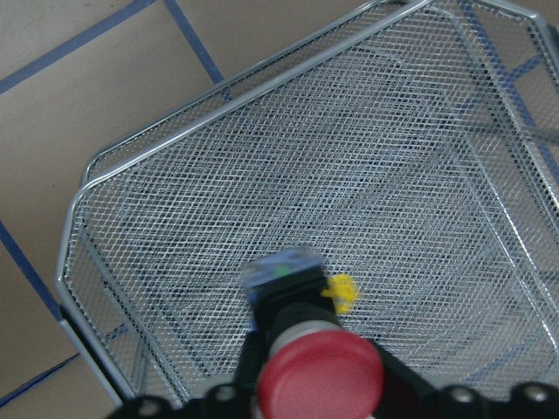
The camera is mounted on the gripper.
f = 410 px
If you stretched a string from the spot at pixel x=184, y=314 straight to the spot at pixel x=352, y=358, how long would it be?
25.2 cm

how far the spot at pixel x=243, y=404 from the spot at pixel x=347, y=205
25.1 cm

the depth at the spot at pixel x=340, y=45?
21.6 cm

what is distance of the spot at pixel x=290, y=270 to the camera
19.5 cm

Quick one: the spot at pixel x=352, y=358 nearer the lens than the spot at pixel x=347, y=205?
Yes

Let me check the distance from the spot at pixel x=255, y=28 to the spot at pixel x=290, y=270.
26.3 cm

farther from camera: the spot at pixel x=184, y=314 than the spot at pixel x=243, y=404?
Yes

